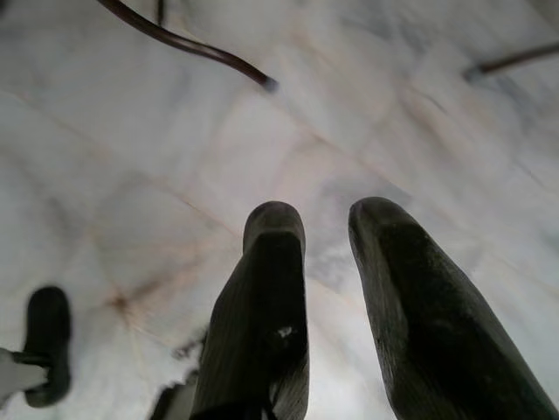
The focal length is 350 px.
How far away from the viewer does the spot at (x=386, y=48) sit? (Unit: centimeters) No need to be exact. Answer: Roughly 81 centimeters.
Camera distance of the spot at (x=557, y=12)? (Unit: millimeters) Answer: Its depth is about 876 millimeters.
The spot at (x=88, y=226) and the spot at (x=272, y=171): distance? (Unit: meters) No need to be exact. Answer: I get 0.35 meters.
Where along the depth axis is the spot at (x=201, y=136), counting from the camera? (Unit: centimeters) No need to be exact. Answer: Around 69 centimeters.
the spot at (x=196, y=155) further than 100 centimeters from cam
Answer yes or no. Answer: No.
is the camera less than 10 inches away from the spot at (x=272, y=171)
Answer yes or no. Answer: No.
